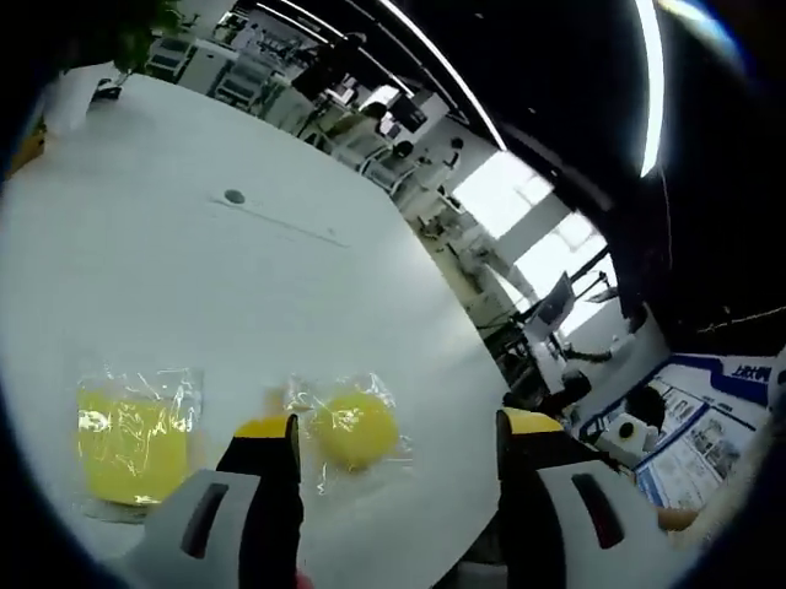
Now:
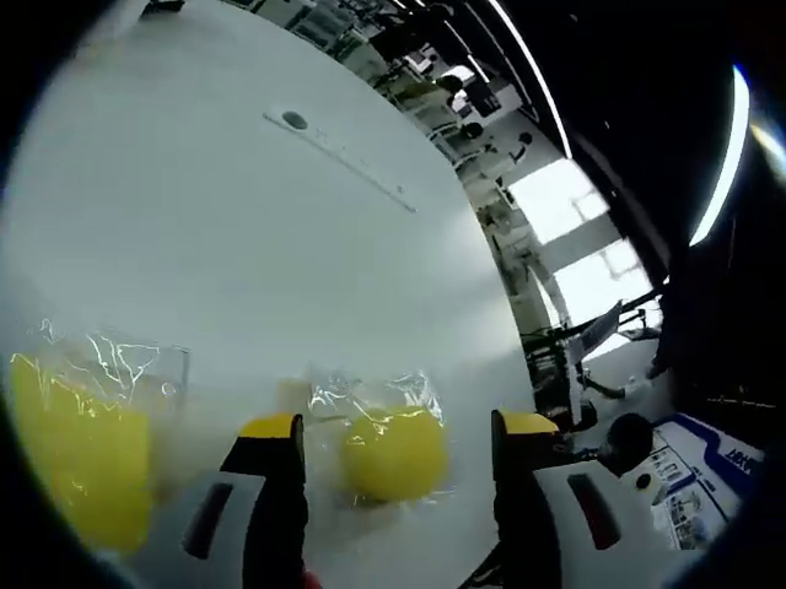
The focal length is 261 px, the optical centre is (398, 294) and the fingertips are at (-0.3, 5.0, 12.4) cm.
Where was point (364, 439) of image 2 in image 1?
[326, 423]
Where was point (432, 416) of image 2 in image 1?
[380, 400]
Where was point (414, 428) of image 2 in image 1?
[362, 408]
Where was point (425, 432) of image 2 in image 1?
[373, 411]
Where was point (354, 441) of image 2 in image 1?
[318, 424]
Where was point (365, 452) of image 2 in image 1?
[329, 432]
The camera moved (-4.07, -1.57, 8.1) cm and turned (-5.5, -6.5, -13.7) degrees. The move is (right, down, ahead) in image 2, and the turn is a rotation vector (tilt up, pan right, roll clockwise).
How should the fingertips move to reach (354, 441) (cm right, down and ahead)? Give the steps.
Same point in image 1: (318, 424)
Lens distortion: noticeable, but triangulation still works here
Without the rotation = (318, 424) rotated by (5.5, 6.5, 13.7) degrees = (328, 373)
Parallax in y = 373 − 441 = -68 px
Pixels from centre = 373 − 294 = 79 px
Depth = (focal length × move down − pixels from centre × move ahead) / parallax = (261 × (-1.57) − 79 × 8.1) / (-68) = (-409.77 − 639.9) / (-68) = -1049.67 / (-68) = 15.4 cm
Right of the camera ≈ -3.0 cm
Down from the camera ≈ 9.9 cm
From the fingertips = (right, down, depth) − fingertips = (-3.0, 9.9, 15.4) − (-0.3, 5.0, 12.4) = (-2.7, 4.9, 3.0) cm
Is that point where the fingertips would close? no
